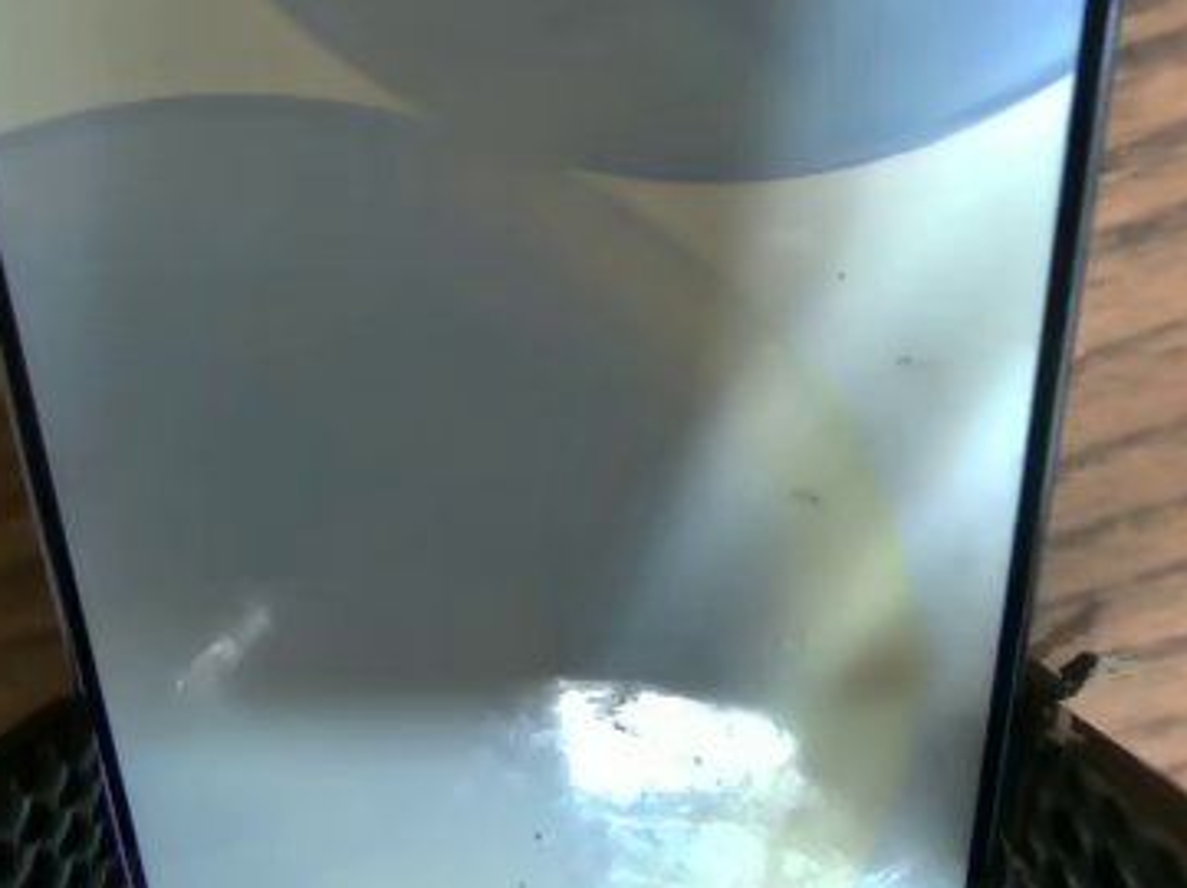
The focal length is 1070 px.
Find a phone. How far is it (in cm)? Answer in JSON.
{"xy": [524, 133], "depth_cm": 6.7}
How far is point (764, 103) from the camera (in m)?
0.066
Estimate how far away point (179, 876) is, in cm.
9.2
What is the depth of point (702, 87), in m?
0.065
